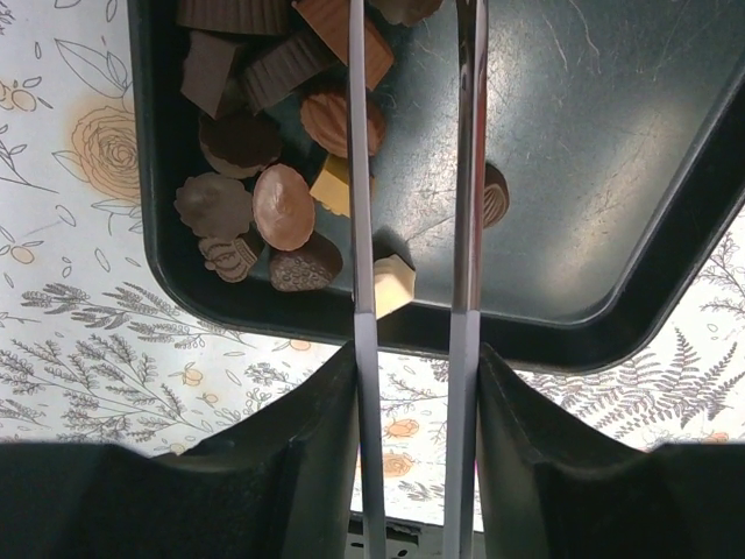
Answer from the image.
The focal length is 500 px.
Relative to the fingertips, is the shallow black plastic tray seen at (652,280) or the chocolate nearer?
The chocolate.

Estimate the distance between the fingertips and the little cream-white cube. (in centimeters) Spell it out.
Eight centimetres.

